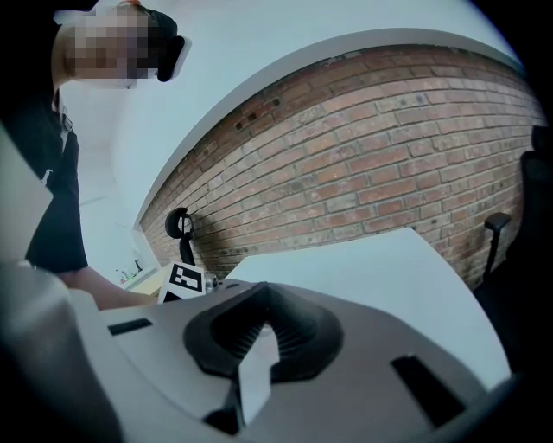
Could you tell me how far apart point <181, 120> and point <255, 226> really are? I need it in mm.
About 616 mm

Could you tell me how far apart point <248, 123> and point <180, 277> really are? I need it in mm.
About 581 mm

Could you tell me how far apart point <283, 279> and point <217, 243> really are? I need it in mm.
About 540 mm

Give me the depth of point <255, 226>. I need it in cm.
About 63.0 cm

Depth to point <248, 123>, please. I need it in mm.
About 471 mm

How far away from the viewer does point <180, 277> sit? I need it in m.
About 0.162 m

